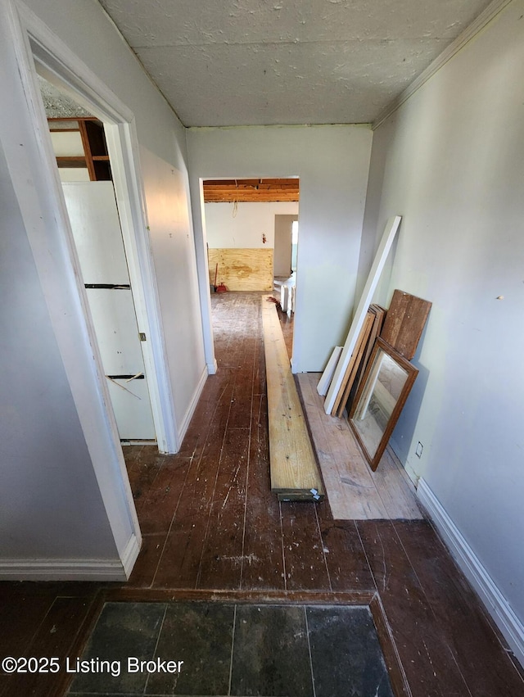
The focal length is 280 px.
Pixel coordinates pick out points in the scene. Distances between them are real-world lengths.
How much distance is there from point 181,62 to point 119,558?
2622 millimetres

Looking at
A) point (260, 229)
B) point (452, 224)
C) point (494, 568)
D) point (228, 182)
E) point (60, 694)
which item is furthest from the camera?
point (260, 229)

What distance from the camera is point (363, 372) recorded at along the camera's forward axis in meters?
2.41

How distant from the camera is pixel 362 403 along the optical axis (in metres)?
2.36

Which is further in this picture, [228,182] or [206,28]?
[228,182]

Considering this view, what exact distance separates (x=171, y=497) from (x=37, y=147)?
1.85m

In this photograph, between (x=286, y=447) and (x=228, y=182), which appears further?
(x=228, y=182)

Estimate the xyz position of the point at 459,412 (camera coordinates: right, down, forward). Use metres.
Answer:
(1.01, 0.33, 1.40)

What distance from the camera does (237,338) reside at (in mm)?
4633

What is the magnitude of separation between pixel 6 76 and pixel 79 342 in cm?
76

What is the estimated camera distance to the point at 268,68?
1.61 m

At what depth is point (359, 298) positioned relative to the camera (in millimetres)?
2871

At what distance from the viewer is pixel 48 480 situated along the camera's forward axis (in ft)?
3.70

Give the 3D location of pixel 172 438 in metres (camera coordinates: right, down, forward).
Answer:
(-0.69, 0.69, 2.11)

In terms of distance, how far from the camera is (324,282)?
2984 mm

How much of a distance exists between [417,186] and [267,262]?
676 cm

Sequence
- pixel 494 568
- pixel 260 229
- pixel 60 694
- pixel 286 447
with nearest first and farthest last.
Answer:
pixel 60 694 < pixel 494 568 < pixel 286 447 < pixel 260 229

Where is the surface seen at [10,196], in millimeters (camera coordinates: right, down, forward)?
(-701, -424, 767)

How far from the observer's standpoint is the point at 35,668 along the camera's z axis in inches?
41.9

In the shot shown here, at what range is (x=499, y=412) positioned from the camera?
1177 mm

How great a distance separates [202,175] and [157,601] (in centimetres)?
314

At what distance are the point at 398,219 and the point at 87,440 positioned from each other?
233cm

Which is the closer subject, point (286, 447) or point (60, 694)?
point (60, 694)
